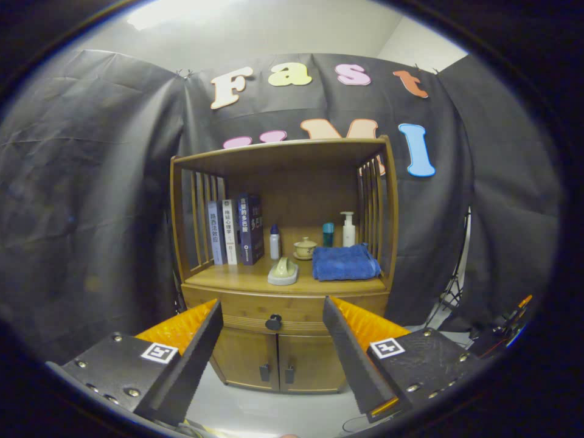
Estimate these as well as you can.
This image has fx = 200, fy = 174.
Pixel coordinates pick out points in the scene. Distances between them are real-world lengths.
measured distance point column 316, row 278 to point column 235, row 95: 106.7 cm
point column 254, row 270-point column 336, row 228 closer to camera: Point column 254, row 270
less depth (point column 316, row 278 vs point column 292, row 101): Point column 316, row 278
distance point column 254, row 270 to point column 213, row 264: 16.3 cm
